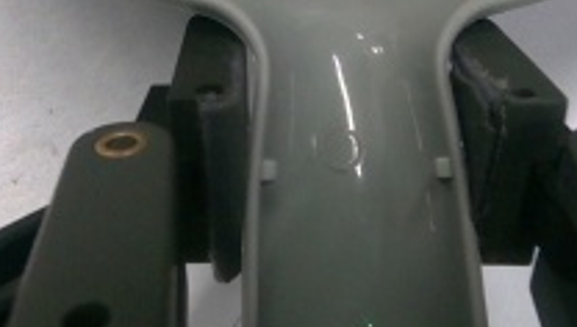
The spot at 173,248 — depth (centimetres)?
approx. 6.2 cm
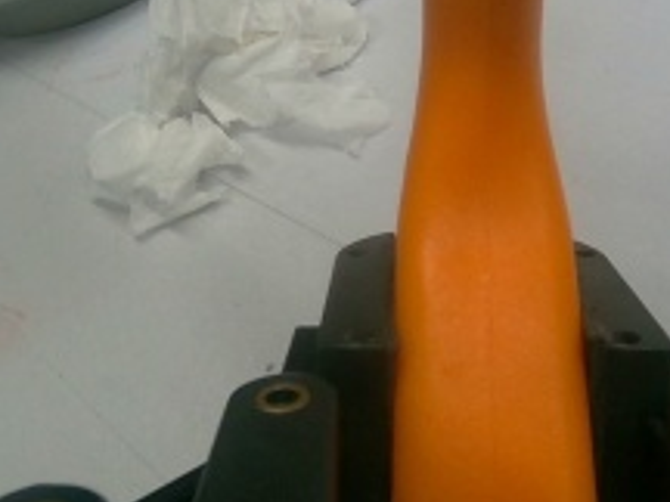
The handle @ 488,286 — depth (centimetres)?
approx. 7.9 cm
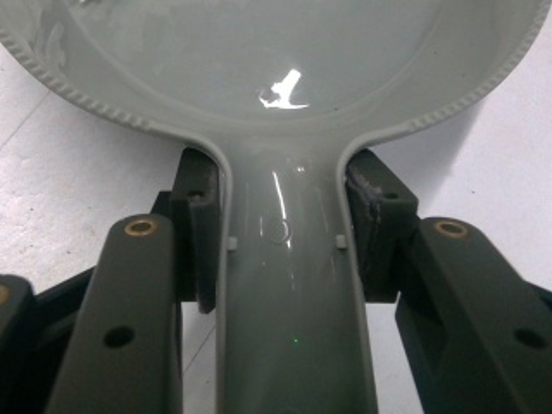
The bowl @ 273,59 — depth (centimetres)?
approx. 12.6 cm
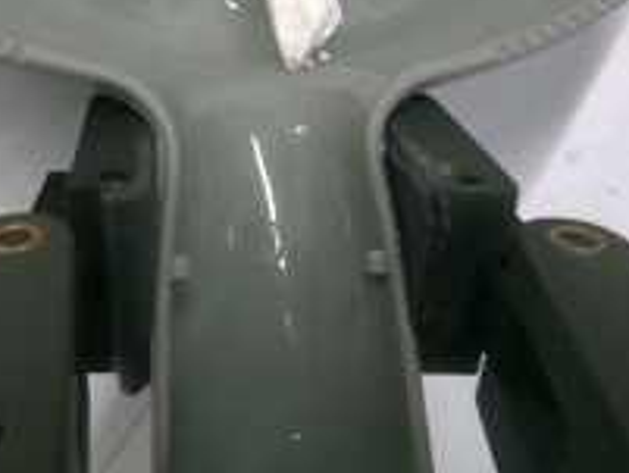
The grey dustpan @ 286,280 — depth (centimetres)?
approx. 8.9 cm
